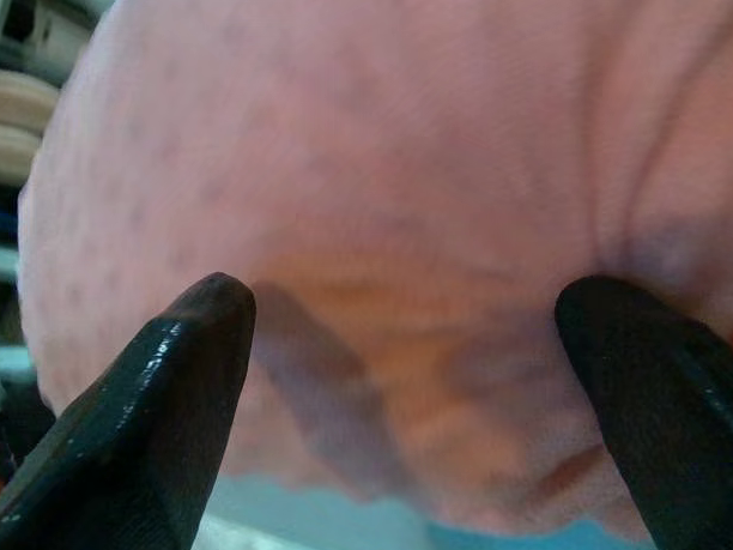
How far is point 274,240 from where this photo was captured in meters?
0.111

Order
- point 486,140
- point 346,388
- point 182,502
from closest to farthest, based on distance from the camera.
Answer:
point 182,502 → point 486,140 → point 346,388

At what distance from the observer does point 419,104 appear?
93mm

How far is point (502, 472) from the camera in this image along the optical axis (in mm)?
103

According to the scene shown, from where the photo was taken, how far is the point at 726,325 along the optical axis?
8.1cm

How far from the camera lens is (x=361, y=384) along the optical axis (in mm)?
111

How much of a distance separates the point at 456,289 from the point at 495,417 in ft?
0.094

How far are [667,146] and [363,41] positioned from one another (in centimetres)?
5.8

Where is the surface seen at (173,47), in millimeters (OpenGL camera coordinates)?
(-51, 60, -128)

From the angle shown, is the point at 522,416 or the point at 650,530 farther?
the point at 522,416

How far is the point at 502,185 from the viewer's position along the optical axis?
93mm

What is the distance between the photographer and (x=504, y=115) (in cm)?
8.9

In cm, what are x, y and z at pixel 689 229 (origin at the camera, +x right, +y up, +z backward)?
(5.4, 0.8, -8.1)

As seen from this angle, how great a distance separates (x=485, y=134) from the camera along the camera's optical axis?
0.298 feet

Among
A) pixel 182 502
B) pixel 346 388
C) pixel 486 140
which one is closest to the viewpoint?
pixel 182 502

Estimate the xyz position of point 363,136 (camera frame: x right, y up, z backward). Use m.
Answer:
(-0.001, 0.028, -0.099)

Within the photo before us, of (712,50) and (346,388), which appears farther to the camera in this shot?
(346,388)

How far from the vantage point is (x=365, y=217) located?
10.3 centimetres

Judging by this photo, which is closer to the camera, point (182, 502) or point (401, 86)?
point (182, 502)

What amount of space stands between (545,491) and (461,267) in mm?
50

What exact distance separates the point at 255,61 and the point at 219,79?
1.3 centimetres

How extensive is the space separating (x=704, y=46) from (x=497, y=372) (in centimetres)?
6.7
